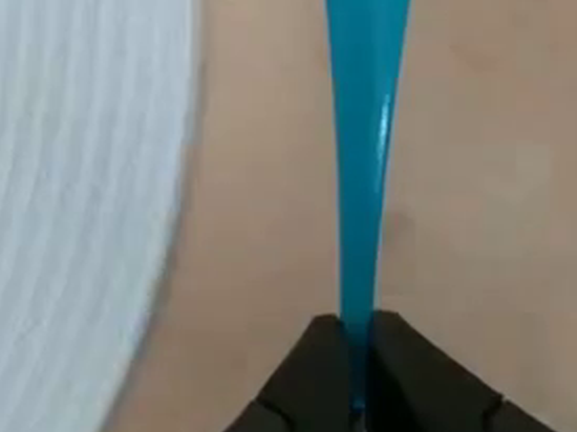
- farther target (the blue utensil at (368, 93), the spot at pixel (554, 164)): spot at pixel (554, 164)
- the spot at pixel (200, 103) to the blue utensil at (368, 93) straight line (cm): 6
- estimated depth of the spot at pixel (200, 103) (cm): 15
- lens-to-spot at pixel (561, 311) distance (cm): 14
- dist the spot at pixel (561, 311) to the spot at pixel (554, 164) (cm): 3
